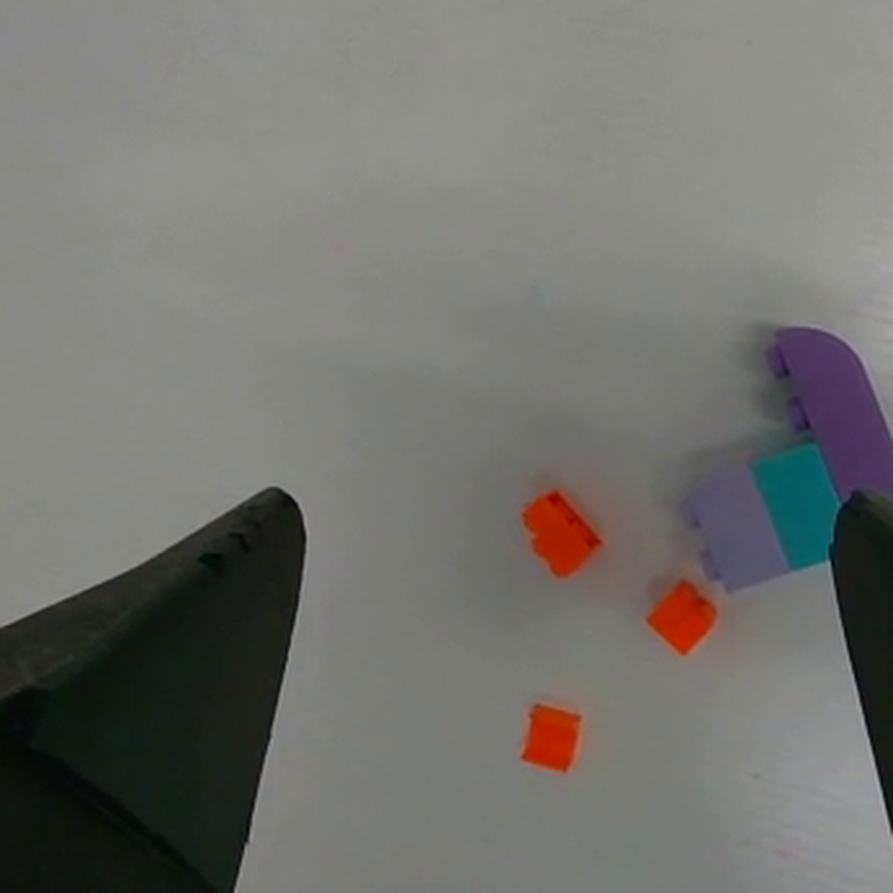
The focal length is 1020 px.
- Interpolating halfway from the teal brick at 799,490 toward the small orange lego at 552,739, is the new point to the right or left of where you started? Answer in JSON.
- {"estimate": "left"}
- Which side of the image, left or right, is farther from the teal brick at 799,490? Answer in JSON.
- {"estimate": "left"}
